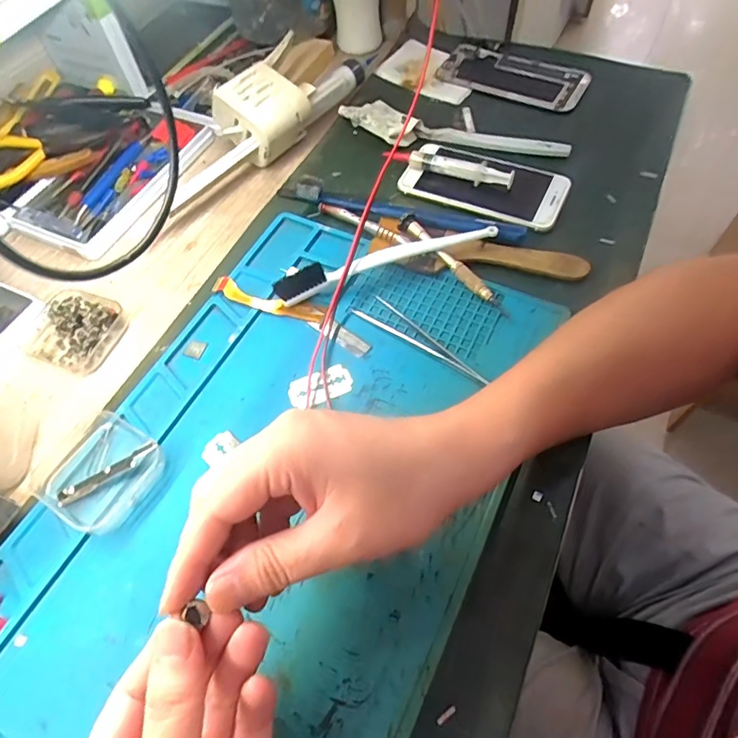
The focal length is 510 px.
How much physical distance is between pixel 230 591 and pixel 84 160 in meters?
0.427

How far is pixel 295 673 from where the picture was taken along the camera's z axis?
0.855 ft

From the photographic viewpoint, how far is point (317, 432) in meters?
0.209

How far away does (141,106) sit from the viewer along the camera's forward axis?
1.692 ft

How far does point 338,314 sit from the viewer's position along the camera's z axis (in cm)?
37.6

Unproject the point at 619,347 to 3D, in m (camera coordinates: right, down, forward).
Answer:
(0.132, -0.012, 0.269)

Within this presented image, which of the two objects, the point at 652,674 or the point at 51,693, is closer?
the point at 51,693

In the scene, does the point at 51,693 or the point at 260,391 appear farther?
the point at 260,391

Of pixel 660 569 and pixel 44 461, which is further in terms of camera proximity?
pixel 660 569

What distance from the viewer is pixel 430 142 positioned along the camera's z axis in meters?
0.478

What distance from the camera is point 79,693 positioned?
10.28 inches

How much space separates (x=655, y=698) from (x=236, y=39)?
2.393ft

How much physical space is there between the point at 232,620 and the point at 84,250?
0.347m

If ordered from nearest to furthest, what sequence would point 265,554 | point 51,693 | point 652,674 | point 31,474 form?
1. point 265,554
2. point 51,693
3. point 31,474
4. point 652,674

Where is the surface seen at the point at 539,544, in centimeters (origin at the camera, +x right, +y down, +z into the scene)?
(9.6, 9.9, 28.8)

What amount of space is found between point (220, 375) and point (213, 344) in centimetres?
2.7

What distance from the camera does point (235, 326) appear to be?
37.4cm

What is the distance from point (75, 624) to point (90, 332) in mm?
199

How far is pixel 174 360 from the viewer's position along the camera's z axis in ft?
1.189

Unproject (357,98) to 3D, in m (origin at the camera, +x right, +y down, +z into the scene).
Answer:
(-0.012, -0.267, 0.506)

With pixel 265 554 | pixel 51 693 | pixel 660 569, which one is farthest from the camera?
pixel 660 569

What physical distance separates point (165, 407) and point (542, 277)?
0.288 m

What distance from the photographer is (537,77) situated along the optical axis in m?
0.519
